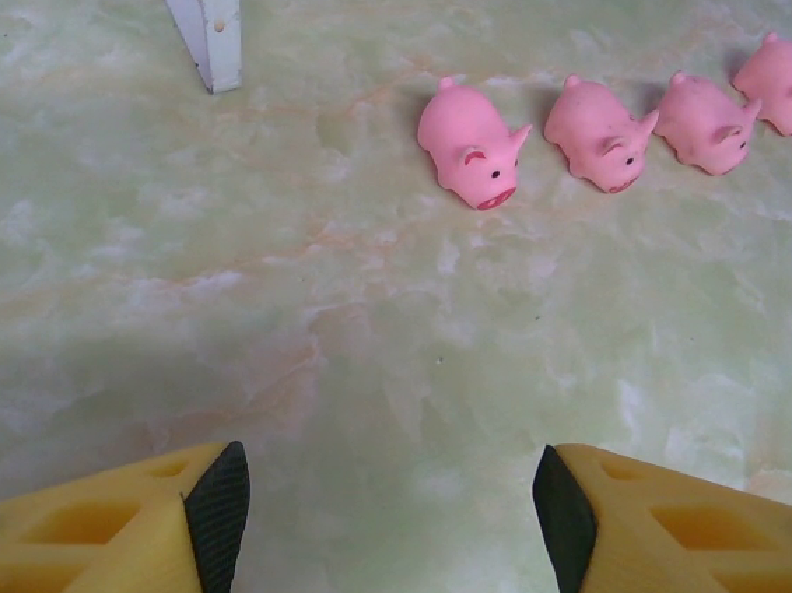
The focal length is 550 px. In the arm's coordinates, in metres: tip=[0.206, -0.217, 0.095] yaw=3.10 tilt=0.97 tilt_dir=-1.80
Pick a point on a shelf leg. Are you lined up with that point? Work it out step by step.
Shelf leg: pixel (221, 6)
Going straight down, the gripper lands at: (324, 470)
Error right in the picture: about -0.047 m
Error up in the picture: about 0.130 m
Picture right, in the arm's axes = (cos(yaw), sin(yaw)) = (cos(3.10), sin(3.10)) = (-0.999, 0.042)
Picture up, in the arm's axes = (-sin(yaw), cos(yaw)) = (-0.042, -0.999)
Move = error right * picture right + error up * picture up = -0.047 * (-0.999, 0.042) + 0.130 * (-0.042, -0.999) = (0.041, -0.132) m
New position = tip + move = (0.206, -0.217) + (0.041, -0.132) = (0.247, -0.349) m
Distance to move = sqrt(0.041^2 + (-0.132)^2) = 0.138 m
Lined up (within 0.02 m)? 0.138 >= 0.02, so no
